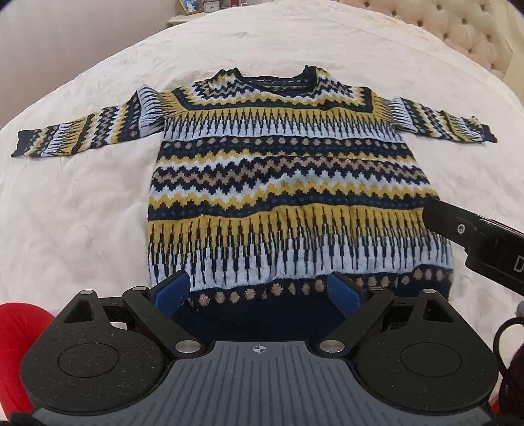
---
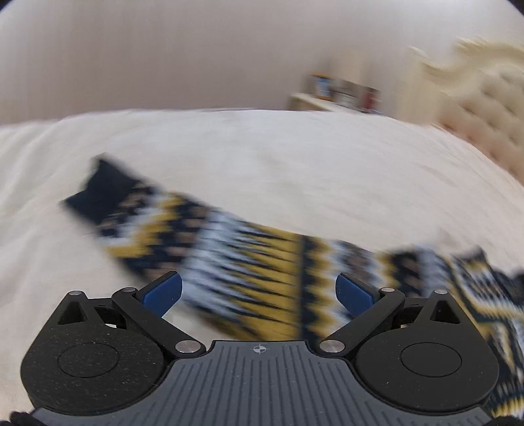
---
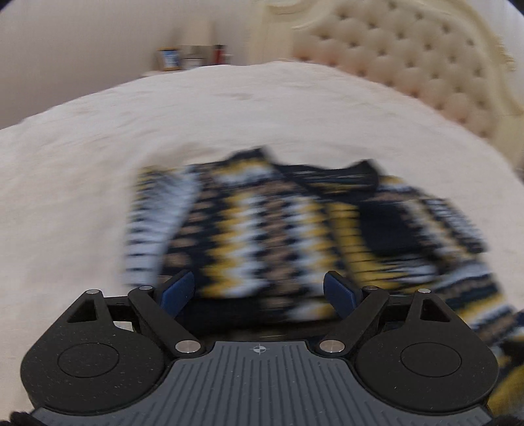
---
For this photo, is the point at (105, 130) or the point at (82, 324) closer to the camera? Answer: point at (82, 324)
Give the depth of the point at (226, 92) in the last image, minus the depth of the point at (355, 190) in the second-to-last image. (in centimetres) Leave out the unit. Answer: 21
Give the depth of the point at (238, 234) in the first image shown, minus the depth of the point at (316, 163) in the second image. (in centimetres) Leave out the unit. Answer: -9
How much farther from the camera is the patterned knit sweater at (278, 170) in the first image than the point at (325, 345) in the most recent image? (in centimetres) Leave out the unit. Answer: 23
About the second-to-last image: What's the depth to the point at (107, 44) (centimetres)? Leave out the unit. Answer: 57
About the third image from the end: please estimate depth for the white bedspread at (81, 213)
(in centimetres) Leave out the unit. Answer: 27
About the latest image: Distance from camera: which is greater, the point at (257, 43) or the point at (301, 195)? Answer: point at (257, 43)
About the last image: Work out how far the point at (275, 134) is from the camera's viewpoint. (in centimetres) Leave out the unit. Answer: 38
